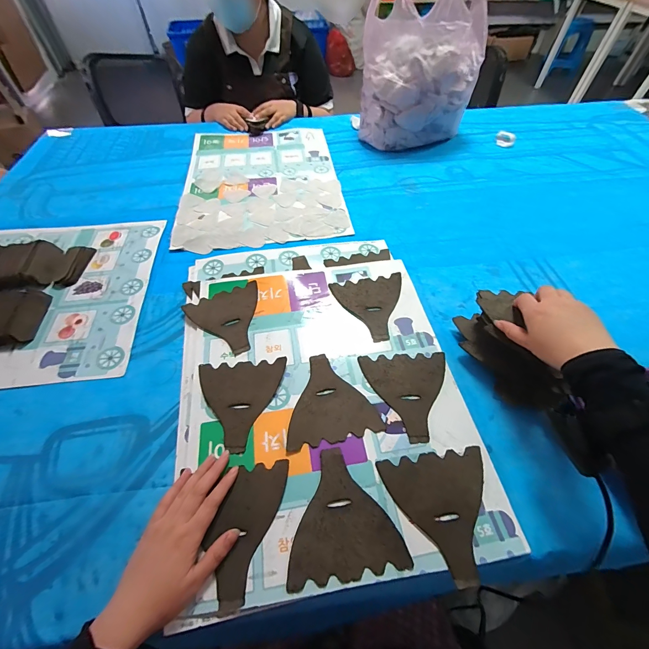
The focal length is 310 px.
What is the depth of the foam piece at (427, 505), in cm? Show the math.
Edges: (468, 446), (468, 587)
Physical span ≈ 16.5 cm
Span in the image = 587 − 446 = 141 px
Depth = focal length × physical span ÷ span in the image = 310 × 16.5 ÷ 141 = 36.3 cm
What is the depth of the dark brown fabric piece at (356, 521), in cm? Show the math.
Edges: (325, 449), (324, 586)
Physical span ≈ 16.0 cm
Span in the image = √((325 − 324)² + (586 − 449)²) = 137 px
Depth = focal length × physical span ÷ span in the image = 310 × 16.0 ÷ 137 = 36.2 cm
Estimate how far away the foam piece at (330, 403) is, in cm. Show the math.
Edges: (288, 428), (386, 428)
Physical span ≈ 14.1 cm
Span in the image = 386 − 288 = 98 px
Depth = focal length × physical span ÷ span in the image = 310 × 14.1 ÷ 98 = 44.6 cm
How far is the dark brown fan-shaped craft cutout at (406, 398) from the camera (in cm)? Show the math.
Edges: (416, 354), (416, 443)
Physical span ≈ 13.0 cm
Span in the image = 443 − 354 = 89 px
Depth = focal length × physical span ÷ span in the image = 310 × 13.0 ÷ 89 = 45.3 cm
